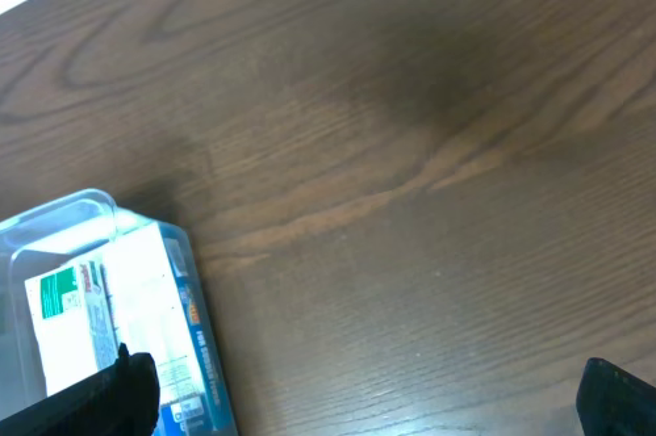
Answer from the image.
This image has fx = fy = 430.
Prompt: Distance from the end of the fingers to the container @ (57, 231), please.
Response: 12.8 in

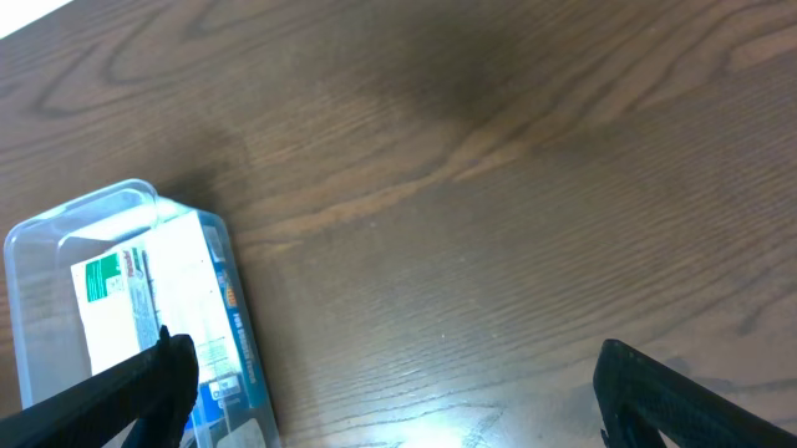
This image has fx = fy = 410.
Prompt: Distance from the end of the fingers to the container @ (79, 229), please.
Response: 13.3 in

